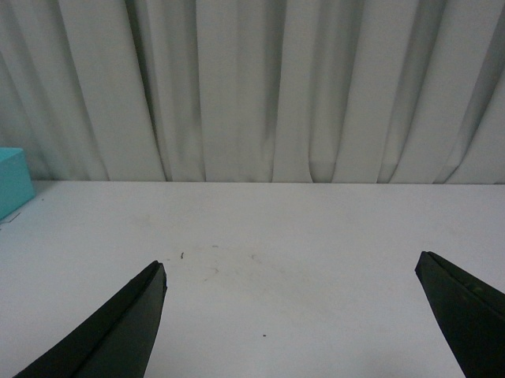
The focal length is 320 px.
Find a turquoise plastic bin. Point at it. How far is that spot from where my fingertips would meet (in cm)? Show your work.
Where the fingertips would meet: at (277, 263), depth ≈ 10.0 cm
Turquoise plastic bin: at (16, 188), depth ≈ 57.3 cm
Forward = object depth − fingertip depth = 57.3 − 10.0 = 47.3 cm
Right of the fingertips ≈ -44.2 cm
Down from the fingertips ≈ -3.0 cm
Total distance = √(forward² + right² + down²) = √(47.3² + (-44.2)² + (-3.0)²) = 64.8 cm
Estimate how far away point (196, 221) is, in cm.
55.2
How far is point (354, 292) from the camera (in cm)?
42.4
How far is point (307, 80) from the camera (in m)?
0.513
